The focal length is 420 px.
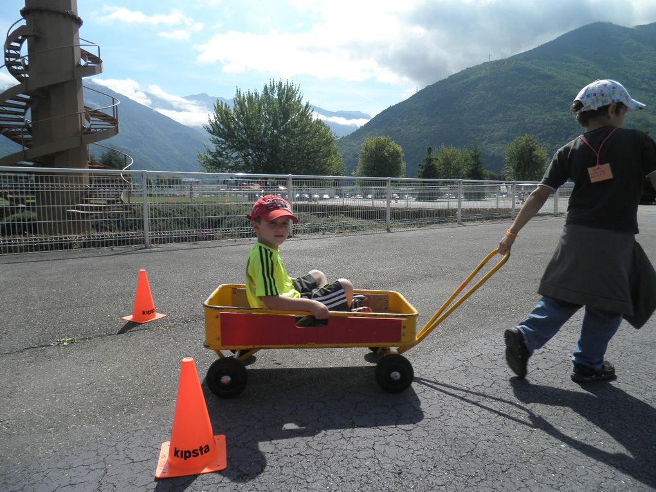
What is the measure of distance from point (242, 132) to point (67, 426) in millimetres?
43598

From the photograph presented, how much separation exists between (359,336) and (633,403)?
6.21ft

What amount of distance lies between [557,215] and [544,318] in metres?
18.3

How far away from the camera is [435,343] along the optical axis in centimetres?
394

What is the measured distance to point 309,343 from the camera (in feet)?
9.39

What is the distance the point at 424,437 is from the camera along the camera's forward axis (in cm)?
245

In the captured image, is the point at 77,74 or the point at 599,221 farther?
the point at 77,74

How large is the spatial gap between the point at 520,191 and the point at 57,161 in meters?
19.6

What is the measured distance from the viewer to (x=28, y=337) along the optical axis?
13.4ft

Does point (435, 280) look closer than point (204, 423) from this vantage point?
No

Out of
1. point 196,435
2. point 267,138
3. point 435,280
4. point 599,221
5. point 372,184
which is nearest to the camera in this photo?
point 196,435

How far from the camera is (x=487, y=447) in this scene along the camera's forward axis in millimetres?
2348

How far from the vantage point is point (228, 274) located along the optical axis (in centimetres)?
680

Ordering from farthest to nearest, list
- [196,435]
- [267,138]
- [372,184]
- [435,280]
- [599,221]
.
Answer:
[267,138]
[372,184]
[435,280]
[599,221]
[196,435]

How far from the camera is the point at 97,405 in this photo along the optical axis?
112 inches

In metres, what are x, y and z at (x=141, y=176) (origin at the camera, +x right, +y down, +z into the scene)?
(-4.18, -1.56, 9.40)

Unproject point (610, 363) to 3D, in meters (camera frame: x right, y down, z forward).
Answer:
(2.19, 0.91, 3.25)

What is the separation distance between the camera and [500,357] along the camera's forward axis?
143 inches

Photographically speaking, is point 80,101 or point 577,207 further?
point 80,101

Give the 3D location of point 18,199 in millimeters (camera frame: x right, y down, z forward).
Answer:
(-6037, -905, 8180)

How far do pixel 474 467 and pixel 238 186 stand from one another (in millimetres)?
9213

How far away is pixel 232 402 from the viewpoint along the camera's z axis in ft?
9.45

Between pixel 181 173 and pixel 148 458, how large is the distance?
8564mm
